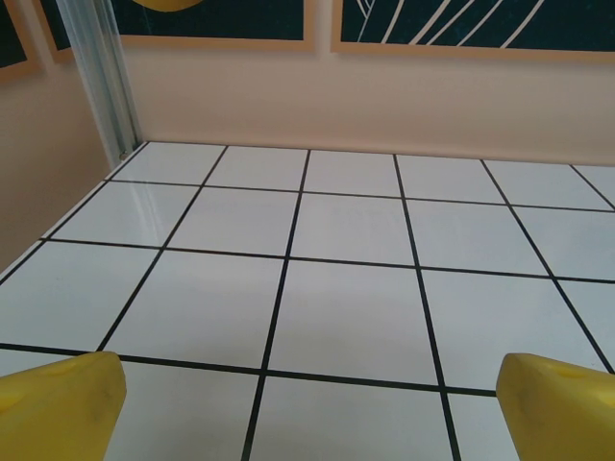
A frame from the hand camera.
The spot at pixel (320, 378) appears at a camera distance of 8.3 in.
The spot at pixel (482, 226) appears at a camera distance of 13.0 in.
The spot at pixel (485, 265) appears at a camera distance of 11.4 in.
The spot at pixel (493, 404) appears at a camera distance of 7.9 in.
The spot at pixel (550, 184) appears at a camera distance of 15.5 in.
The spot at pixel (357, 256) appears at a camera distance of 11.7 in.
